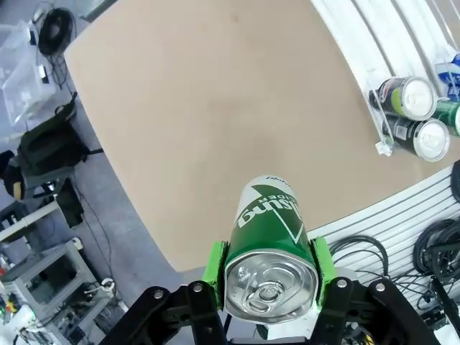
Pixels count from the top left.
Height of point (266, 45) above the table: 0.0 cm
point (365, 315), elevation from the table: 37.2 cm
